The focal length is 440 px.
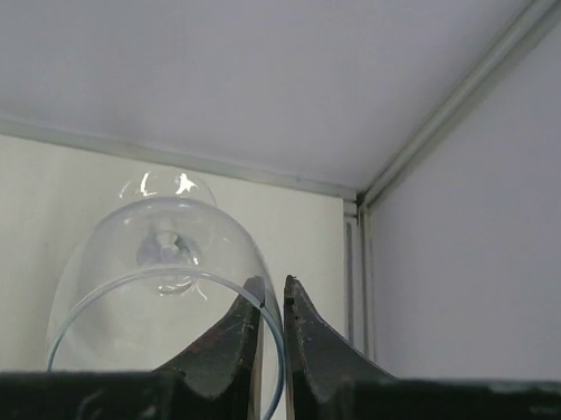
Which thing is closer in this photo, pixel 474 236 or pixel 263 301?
pixel 263 301

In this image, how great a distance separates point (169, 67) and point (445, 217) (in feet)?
1.346

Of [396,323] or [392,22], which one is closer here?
[392,22]

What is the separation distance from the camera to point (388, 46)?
0.528 m

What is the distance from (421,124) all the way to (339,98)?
13.2 cm

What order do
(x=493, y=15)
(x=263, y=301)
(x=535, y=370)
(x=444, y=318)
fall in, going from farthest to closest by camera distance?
(x=444, y=318), (x=493, y=15), (x=535, y=370), (x=263, y=301)

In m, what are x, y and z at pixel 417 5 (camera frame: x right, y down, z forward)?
(0.149, -0.222, 0.478)

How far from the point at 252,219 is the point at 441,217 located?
29.0 centimetres

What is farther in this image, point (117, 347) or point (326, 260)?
point (326, 260)

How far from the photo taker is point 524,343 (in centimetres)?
40.7

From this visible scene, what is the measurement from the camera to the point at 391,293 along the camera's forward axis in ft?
2.214

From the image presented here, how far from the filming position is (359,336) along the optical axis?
67.4cm

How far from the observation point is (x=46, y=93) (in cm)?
62.9

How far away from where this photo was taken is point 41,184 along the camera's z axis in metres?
0.641

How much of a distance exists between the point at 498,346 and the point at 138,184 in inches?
21.16

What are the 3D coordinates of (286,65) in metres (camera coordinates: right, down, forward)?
(0.008, -0.183, 0.563)

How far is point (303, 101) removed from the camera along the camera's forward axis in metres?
0.616

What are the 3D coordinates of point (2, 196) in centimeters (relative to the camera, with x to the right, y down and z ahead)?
(-39.1, -1.9, 61.9)

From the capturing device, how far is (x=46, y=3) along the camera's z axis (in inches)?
19.90

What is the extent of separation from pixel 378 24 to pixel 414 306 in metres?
0.370

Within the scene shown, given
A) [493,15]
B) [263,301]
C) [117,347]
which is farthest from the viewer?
[493,15]

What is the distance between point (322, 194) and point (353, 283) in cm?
16.3

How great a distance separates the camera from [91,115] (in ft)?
2.186
